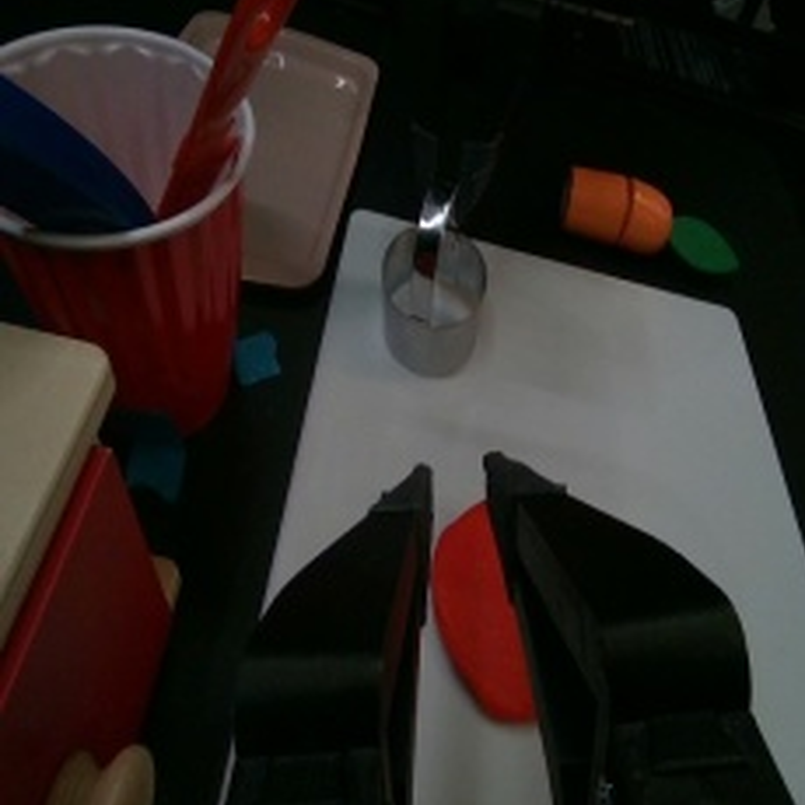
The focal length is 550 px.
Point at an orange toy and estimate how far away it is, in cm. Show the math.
Position in the image: (621, 204)
Endpoints: (563, 197), (668, 224)
Span in the image = √((668 - 563)² + (224 - 197)²) = 108 px
Actual span ≈ 7.3 cm
Distance = focal length · actual span / span in the image = 550 · 7.3 / 108 = 37.2 cm
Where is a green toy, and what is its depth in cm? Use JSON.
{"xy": [708, 246], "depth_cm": 39.1}
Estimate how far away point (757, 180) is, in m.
0.47
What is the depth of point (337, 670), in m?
0.07
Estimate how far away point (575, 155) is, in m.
0.43
